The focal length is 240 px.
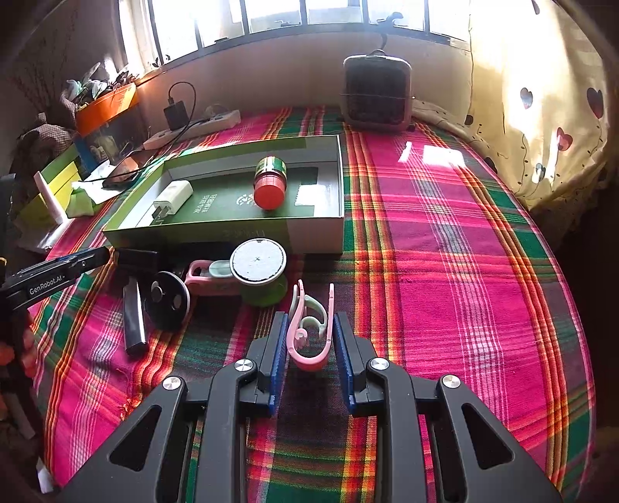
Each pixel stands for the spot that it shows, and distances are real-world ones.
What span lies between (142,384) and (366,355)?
14.6cm

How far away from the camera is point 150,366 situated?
12.5 centimetres

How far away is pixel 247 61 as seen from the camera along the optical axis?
1.365 ft

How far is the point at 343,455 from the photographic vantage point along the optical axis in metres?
0.090

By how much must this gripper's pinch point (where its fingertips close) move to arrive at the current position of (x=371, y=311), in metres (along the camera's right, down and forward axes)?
(0.039, -0.004, 0.015)

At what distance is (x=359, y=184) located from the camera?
23.7 cm

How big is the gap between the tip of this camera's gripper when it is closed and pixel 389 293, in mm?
59

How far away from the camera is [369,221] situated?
0.652 ft

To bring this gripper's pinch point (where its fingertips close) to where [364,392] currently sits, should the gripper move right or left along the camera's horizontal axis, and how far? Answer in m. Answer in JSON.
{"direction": "right", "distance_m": 0.018}

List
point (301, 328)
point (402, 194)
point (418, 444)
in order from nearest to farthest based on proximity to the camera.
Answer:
point (418, 444) → point (301, 328) → point (402, 194)

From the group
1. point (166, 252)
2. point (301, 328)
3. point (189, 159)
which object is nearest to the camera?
point (301, 328)

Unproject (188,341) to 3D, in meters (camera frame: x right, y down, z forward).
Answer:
(-0.081, 0.056, 0.141)

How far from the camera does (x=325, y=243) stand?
0.559ft

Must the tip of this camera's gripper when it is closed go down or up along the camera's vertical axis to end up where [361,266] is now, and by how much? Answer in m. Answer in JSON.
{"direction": "up", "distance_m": 0.032}

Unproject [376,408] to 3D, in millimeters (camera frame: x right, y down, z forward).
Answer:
(23, 49, 65)

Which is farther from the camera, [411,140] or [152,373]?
[411,140]

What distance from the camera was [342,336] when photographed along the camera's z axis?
9.9cm

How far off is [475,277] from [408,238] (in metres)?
0.064

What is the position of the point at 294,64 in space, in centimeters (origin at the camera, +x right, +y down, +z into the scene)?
(-3.2, -45.5, 41.6)

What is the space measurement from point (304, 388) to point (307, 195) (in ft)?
0.569

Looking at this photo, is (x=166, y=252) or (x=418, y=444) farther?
(x=166, y=252)

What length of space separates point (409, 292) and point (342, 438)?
0.101m

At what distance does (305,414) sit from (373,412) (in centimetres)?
5.7

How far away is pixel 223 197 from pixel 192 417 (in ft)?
0.737

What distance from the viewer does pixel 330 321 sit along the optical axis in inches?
4.48

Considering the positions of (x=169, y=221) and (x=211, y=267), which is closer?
(x=211, y=267)

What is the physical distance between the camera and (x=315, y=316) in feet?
0.415
